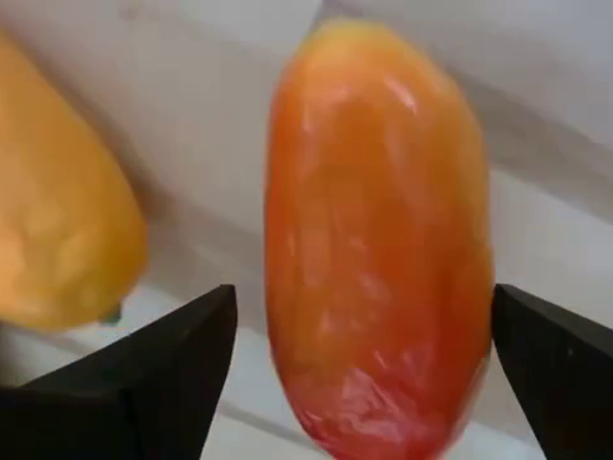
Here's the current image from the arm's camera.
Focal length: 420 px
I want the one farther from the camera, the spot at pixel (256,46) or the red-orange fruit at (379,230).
The spot at pixel (256,46), I'd say.
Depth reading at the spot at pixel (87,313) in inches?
Its depth is about 4.4 inches.
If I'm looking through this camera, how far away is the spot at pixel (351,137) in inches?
About 3.3 inches.
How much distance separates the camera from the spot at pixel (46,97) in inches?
4.4 inches, roughly.
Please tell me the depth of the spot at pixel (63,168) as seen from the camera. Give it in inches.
4.1 inches or so.
